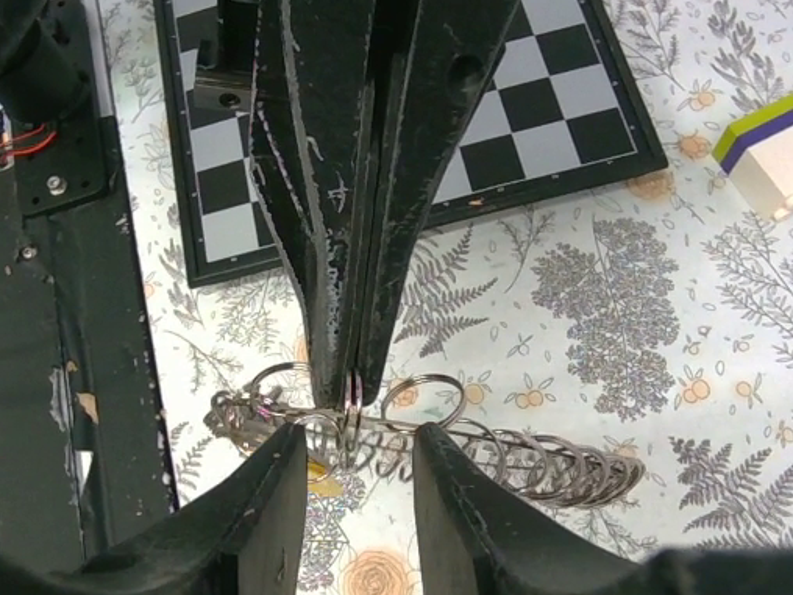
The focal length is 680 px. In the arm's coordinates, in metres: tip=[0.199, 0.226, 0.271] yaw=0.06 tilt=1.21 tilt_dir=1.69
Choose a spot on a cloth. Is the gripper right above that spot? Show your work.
Cloth: pixel (781, 358)
Going straight down, the gripper lands at: (434, 528)
Error right in the image ≈ 0.207 m
Error up in the image ≈ 0.094 m
Image right, in the arm's axes = (cos(yaw), sin(yaw)) = (cos(0.06), sin(0.06)) = (0.998, 0.060)
Image up, in the arm's axes = (-sin(yaw), cos(yaw)) = (-0.060, 0.998)
Move = error right · image right + error up · image up = 0.207 · (0.998, 0.060) + 0.094 · (-0.060, 0.998) = (0.201, 0.106) m
New position = tip + move = (0.199, 0.226) + (0.201, 0.106) = (0.400, 0.332) m
Distance to move = √(0.201² + 0.106²) = 0.227 m
Lined up (within 0.02 m)? 0.227 ≥ 0.02, so no
